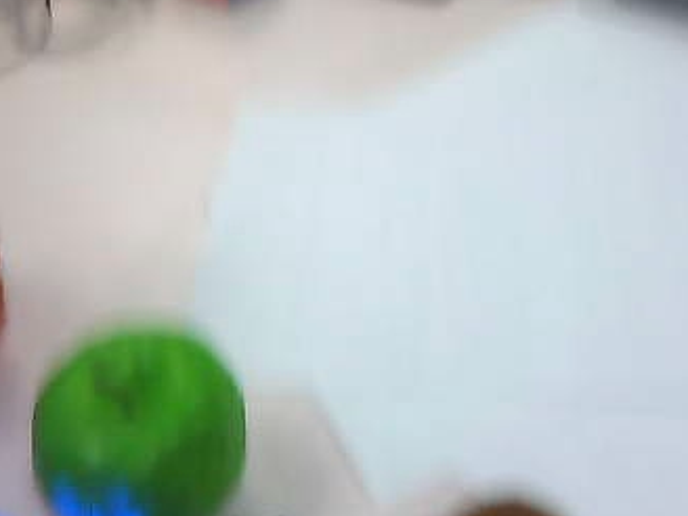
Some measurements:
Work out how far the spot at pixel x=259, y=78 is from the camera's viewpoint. 23.5 inches
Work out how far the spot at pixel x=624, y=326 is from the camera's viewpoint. 17.7 inches
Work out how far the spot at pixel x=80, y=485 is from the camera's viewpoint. 13.4 inches
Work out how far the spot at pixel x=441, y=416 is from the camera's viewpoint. 16.5 inches
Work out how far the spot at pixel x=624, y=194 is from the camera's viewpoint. 20.1 inches
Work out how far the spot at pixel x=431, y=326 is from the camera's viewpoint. 17.8 inches
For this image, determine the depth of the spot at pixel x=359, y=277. 18.7 inches
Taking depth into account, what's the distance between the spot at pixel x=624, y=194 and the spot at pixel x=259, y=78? 9.3 inches
